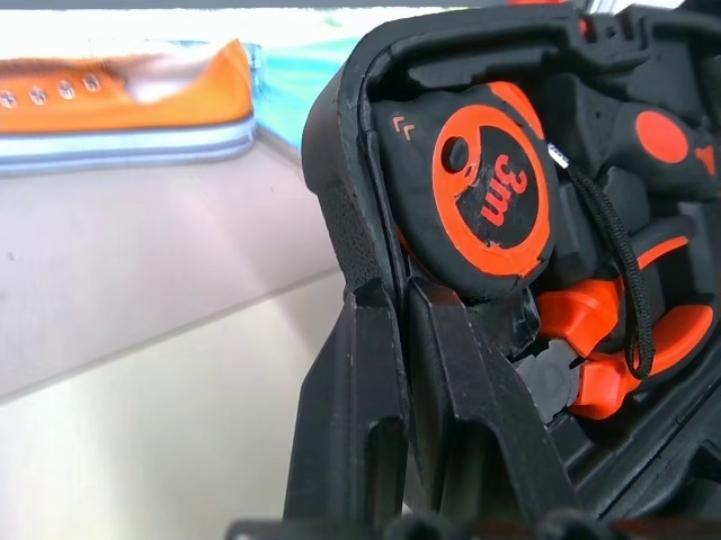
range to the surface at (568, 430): 138 mm
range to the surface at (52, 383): 181 mm
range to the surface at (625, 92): 143 mm
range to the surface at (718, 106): 167 mm
